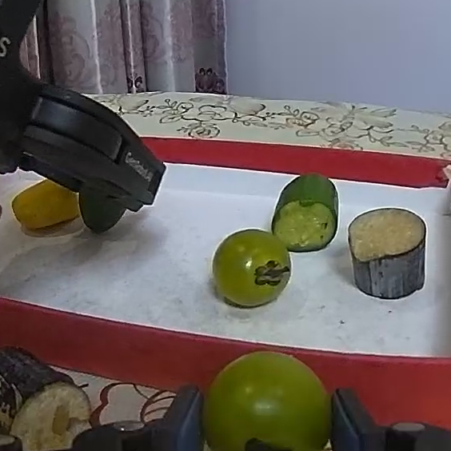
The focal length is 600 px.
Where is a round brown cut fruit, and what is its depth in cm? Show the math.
Pixel: (388, 241)
Endpoints: (387, 208), (387, 298)
Apparent size = 298 − 208 = 90 px
True size ≈ 4.2 cm
Depth = focal length × true size / apparent size = 600 × 4.2 / 90 = 28.0 cm
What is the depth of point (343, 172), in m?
0.36
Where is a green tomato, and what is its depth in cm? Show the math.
Pixel: (250, 262)
Endpoints: (251, 229), (251, 307)
Apparent size = 307 − 229 = 78 px
True size ≈ 3.4 cm
Depth = focal length × true size / apparent size = 600 × 3.4 / 78 = 26.2 cm
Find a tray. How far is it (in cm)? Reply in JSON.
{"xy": [125, 301], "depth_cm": 27.6}
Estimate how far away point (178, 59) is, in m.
1.13
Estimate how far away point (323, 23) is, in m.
1.15
